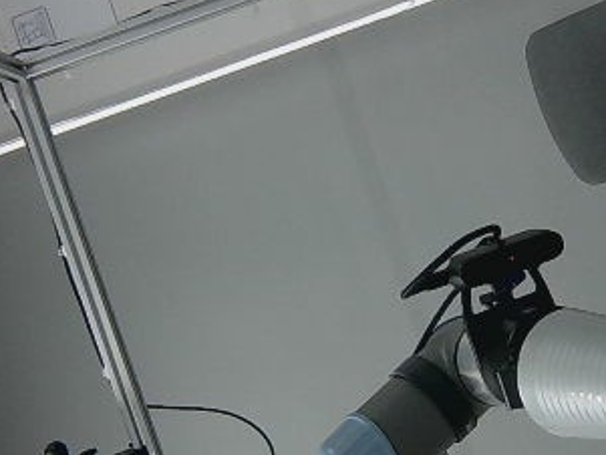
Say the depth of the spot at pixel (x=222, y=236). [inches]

102.3 in

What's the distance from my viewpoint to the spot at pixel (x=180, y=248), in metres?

2.617 m

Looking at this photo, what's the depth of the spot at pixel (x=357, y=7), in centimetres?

253.8 cm

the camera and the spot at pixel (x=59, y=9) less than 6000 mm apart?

Yes

